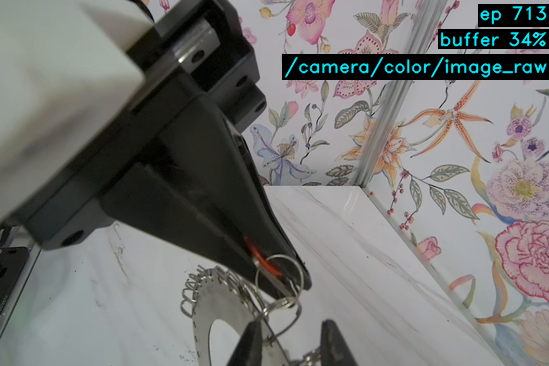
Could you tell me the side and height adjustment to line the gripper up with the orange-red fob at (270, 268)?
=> 0.6cm left, 1.3cm up
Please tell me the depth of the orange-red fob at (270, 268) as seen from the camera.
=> 10.3cm
